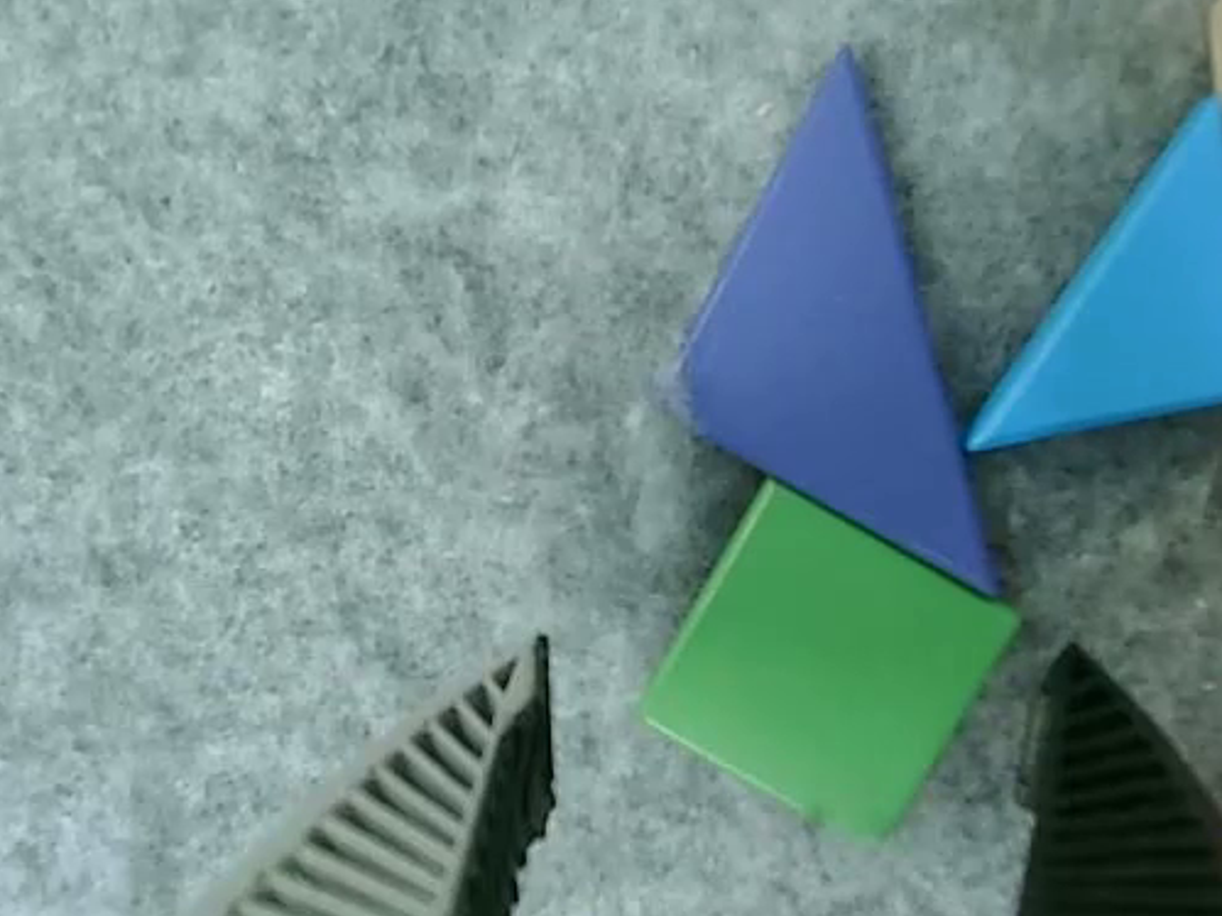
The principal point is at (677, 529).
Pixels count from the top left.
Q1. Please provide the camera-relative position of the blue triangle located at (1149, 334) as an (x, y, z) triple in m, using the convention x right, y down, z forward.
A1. 0.055, -0.023, 0.128

